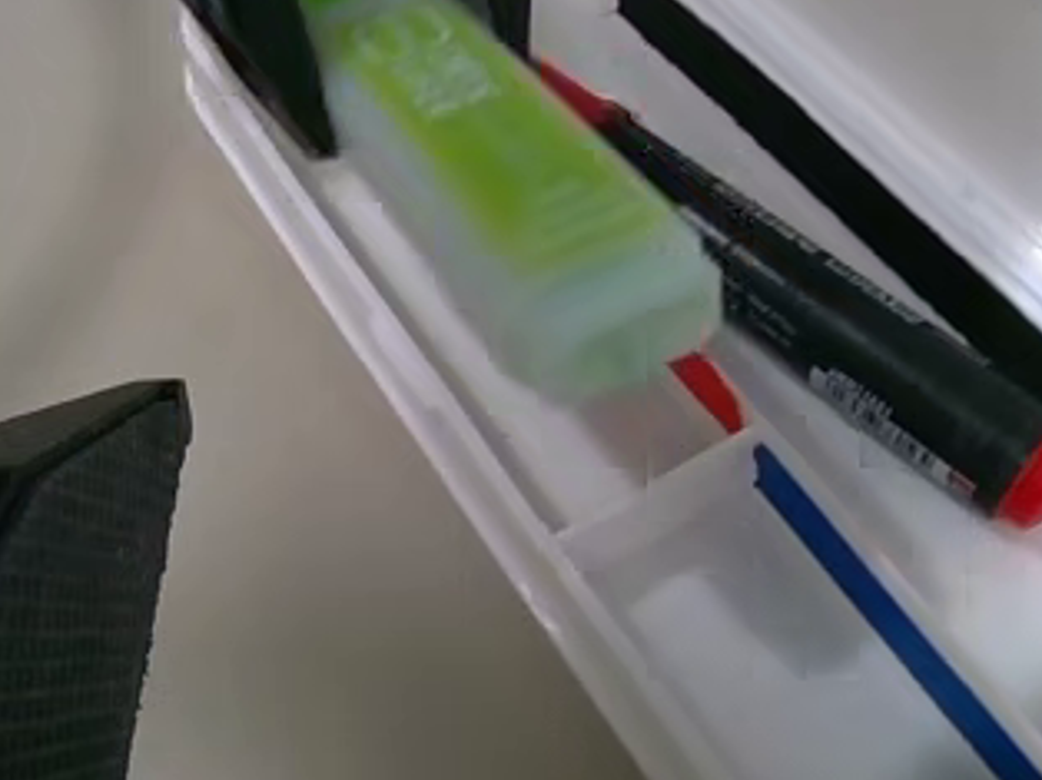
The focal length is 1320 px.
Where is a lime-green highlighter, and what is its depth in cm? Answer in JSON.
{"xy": [565, 260], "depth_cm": 15.0}
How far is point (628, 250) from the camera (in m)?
0.152
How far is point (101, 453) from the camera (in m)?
0.083
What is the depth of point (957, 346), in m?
0.198
